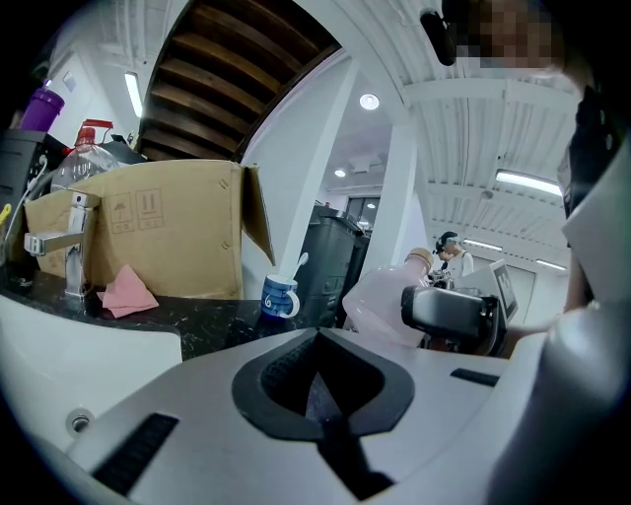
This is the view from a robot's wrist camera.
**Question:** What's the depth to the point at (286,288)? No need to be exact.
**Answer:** 12 in, roughly.

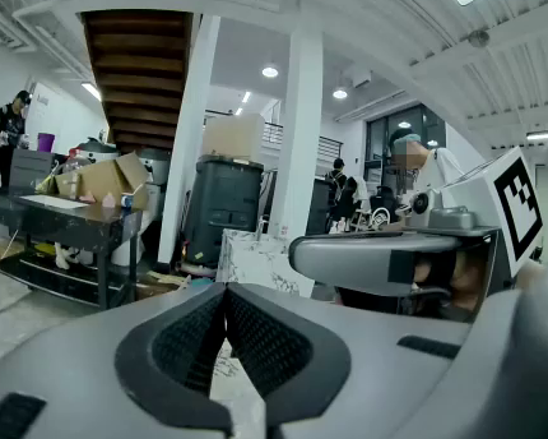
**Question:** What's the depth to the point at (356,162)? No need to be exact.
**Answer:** 188 in, roughly.

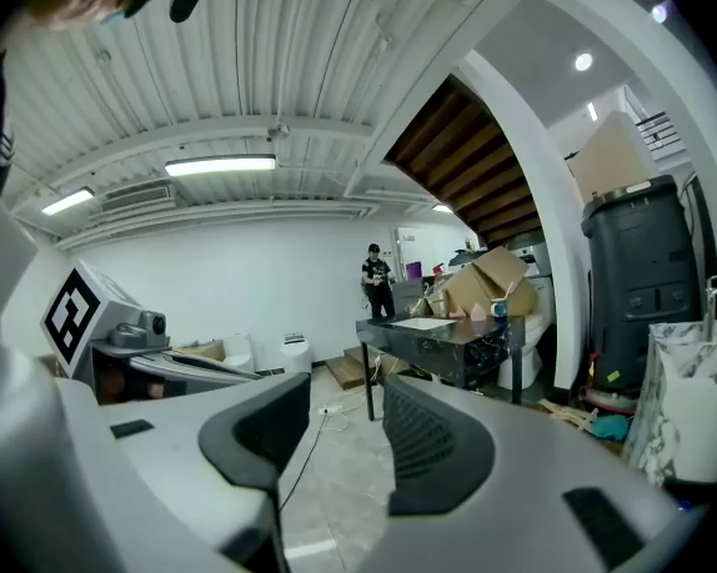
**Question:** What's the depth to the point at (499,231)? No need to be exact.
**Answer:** 105 in, roughly.

